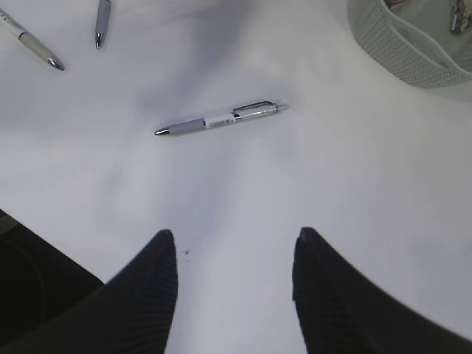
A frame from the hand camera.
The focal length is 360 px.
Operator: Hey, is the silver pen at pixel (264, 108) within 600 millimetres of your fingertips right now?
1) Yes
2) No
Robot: 1
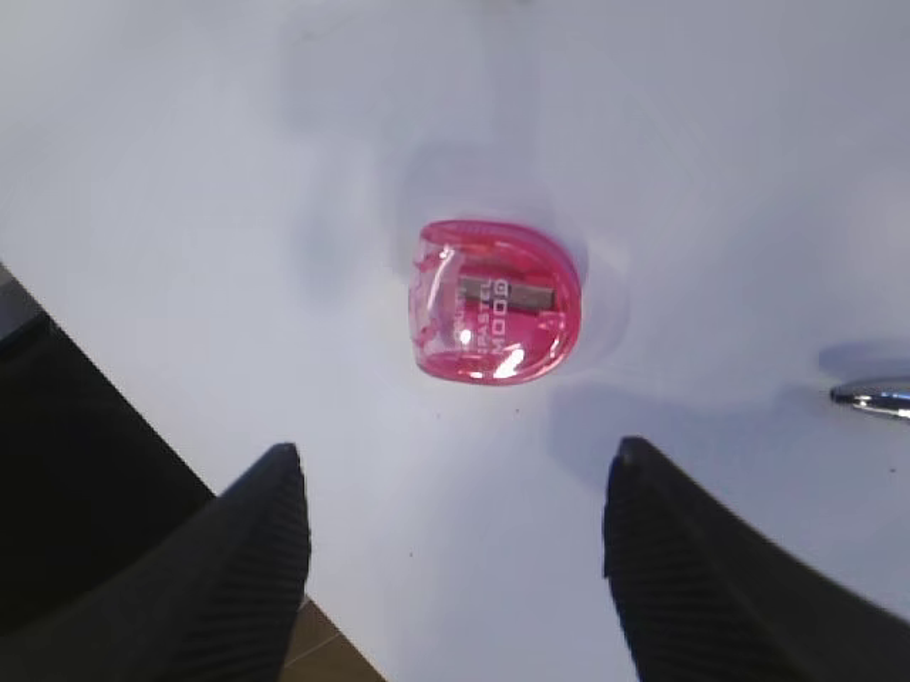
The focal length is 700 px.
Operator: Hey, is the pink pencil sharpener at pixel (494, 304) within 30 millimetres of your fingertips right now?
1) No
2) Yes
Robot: 1
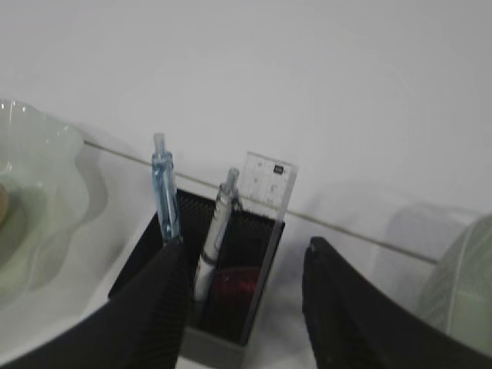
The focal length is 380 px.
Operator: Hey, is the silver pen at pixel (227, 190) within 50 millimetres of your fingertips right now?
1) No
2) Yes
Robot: 1
